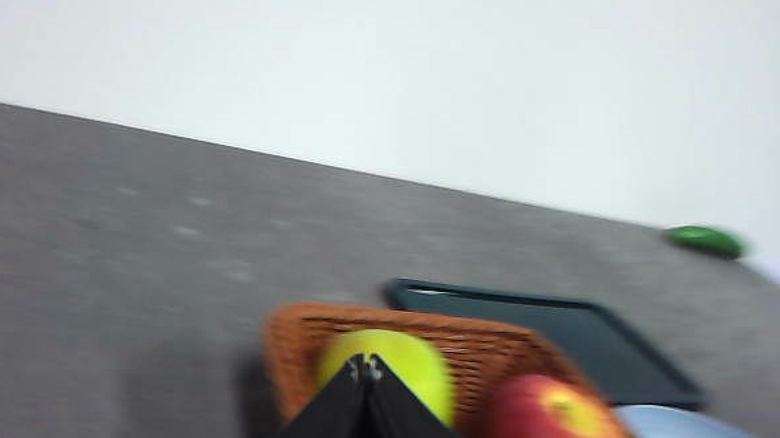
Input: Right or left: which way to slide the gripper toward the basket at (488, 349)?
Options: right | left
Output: right
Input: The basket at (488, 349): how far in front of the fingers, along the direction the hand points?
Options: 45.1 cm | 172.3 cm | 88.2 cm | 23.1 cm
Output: 23.1 cm
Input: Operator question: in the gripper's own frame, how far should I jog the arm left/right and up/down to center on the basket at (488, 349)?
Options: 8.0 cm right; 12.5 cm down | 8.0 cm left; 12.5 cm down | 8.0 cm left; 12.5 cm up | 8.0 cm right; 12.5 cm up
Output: 8.0 cm right; 12.5 cm down
